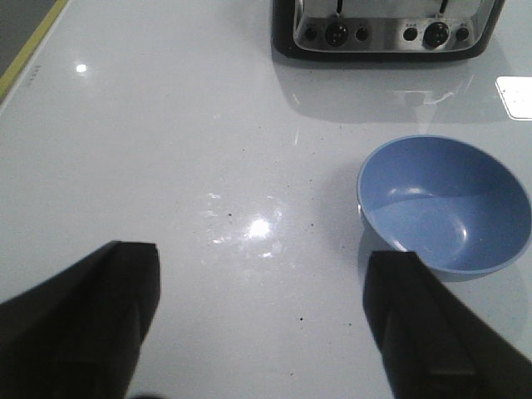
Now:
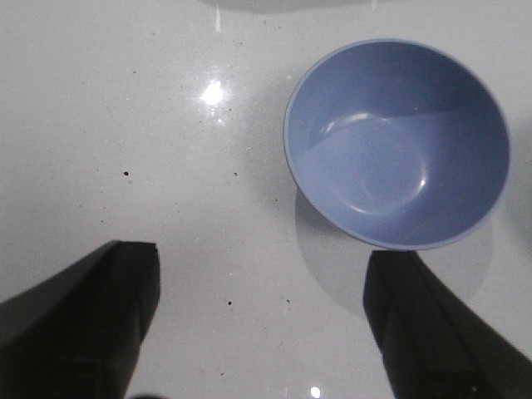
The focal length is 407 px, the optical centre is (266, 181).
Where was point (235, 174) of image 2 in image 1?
[312, 224]
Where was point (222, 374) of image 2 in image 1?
[290, 377]
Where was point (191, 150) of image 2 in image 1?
[279, 205]
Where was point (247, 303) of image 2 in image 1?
[315, 322]
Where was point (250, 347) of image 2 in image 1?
[316, 358]
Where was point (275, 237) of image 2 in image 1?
[341, 274]
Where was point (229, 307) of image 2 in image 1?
[300, 322]
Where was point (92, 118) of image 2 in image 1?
[209, 176]
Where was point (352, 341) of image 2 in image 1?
hidden
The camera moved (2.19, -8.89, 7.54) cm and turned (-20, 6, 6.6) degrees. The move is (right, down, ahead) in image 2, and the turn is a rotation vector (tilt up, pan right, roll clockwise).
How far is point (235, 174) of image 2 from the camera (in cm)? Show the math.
Same point in image 1: (312, 224)
Lens distortion: small
With the camera's turn undone = (312, 224) rotated by (20, -6, -6.6) degrees = (266, 77)
Disparity in y = 77 - 174 = -97 px
Pixels from centre = 77 - 181 = -104 px
Depth = (focal length · move down - pixels from centre · move ahead) / disparity = (407 · (-8.89) - (-104) · 7.54) / (-97) = (-3618.23 - (-784.16)) / (-97) = -2834.07 / (-97) = 29.2 cm
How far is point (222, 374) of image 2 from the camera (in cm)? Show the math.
Same point in image 1: (290, 377)
Lens distortion: small
With the camera's turn undone = (290, 377) rotated by (20, -6, -6.6) degrees = (259, 220)
Disparity in y = 220 - 374 = -154 px
Pixels from centre = 220 - 181 = 39 px
Depth = (focal length · move down - pixels from centre · move ahead) / disparity = (407 · (-8.89) - 39 · 7.54) / (-154) = (-3618.23 - 294.06) / (-154) = -3912.29 / (-154) = 25.4 cm
